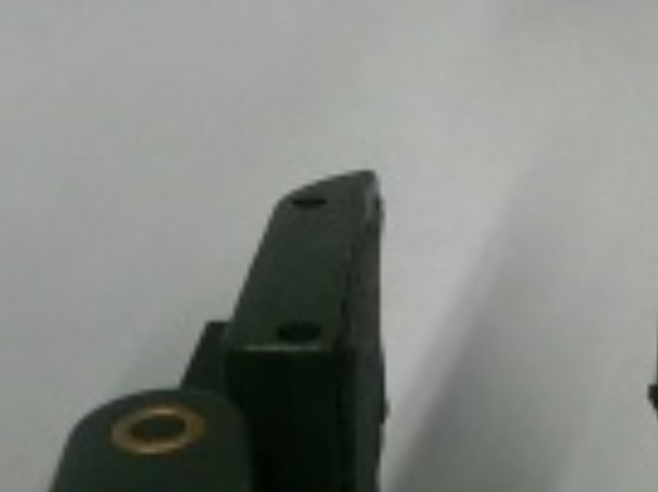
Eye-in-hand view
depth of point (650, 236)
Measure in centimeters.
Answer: About 14.5 cm
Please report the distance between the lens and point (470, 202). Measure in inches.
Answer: About 5.7 in
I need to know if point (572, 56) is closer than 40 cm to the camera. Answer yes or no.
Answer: Yes
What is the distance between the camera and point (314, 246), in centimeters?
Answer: About 9.6 cm
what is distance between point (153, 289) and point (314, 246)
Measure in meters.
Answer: About 0.047 m
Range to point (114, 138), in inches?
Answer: About 5.8 in
